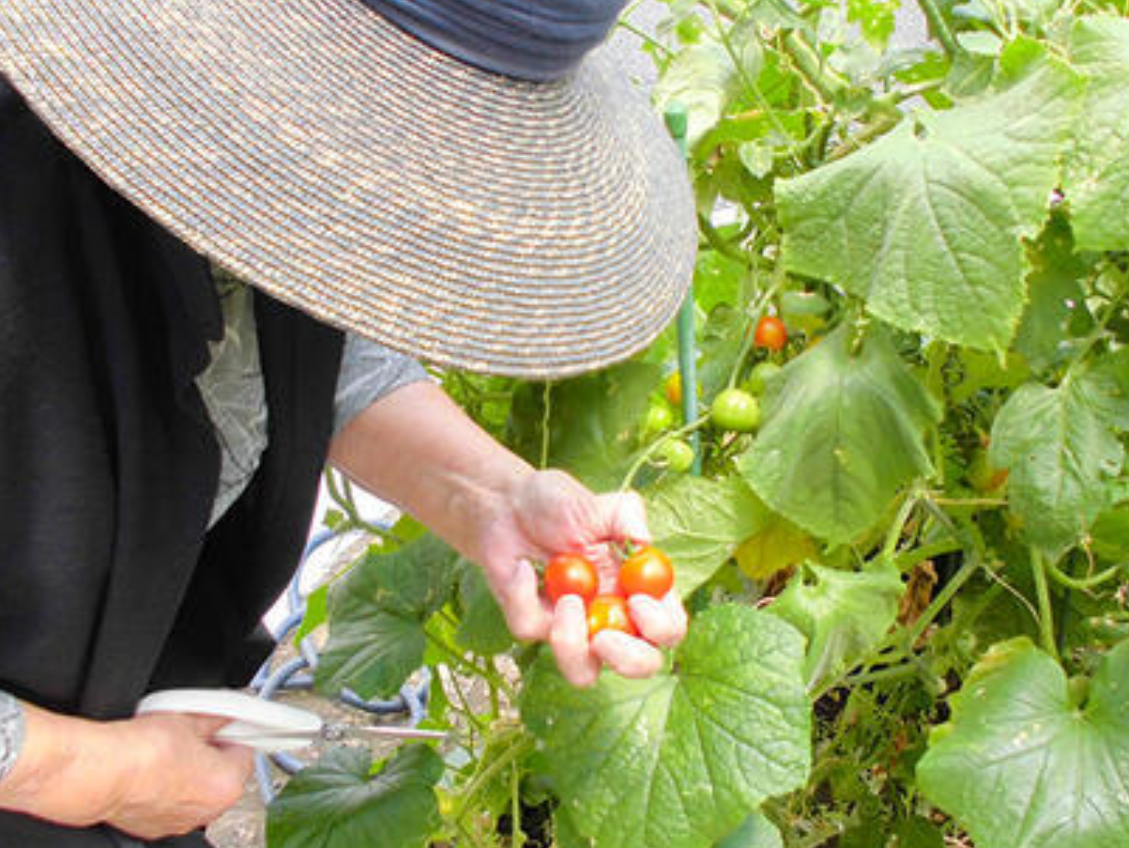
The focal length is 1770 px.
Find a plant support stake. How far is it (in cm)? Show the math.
Pixel: (685, 311)
Opposite edges: (677, 102), (696, 474)
Apparent span = √((696 - 677)² + (474 - 102)²) = 372 px
Physical span ≈ 22.4 cm
Distance = focal length · physical span / apparent span = 1770 · 22.4 / 372 = 106.6 cm
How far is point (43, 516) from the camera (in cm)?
93.7
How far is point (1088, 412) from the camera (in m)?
1.019
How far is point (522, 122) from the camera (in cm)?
88.5
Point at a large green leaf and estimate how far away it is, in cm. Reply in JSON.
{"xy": [1074, 778], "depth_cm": 101.1}
